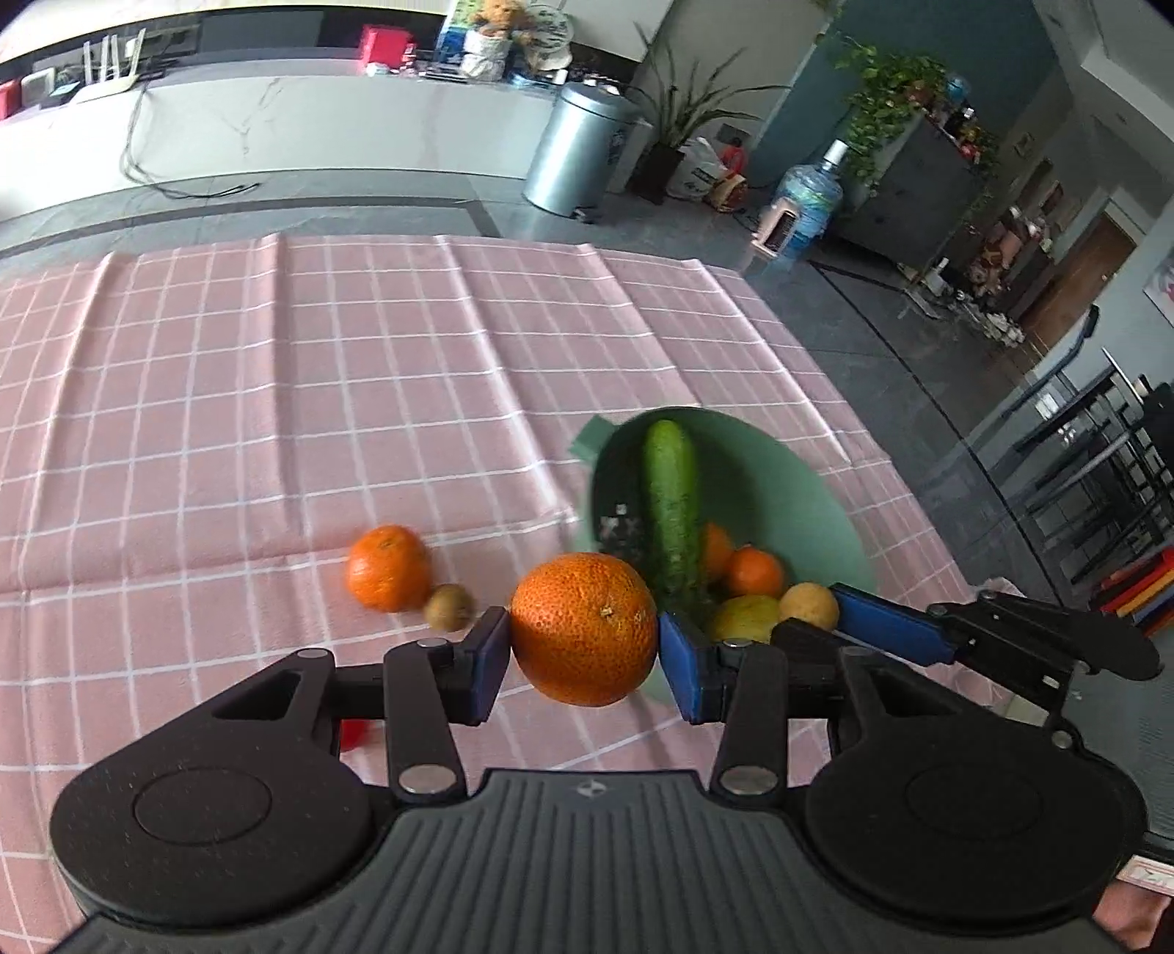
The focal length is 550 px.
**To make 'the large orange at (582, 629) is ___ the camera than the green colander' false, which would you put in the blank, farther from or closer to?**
Farther from.

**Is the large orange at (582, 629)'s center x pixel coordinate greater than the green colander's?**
No.

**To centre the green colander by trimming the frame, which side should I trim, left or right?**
Left.

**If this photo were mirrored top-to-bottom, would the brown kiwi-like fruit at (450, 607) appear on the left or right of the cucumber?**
Left.

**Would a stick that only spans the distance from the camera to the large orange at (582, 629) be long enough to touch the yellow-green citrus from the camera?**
No.

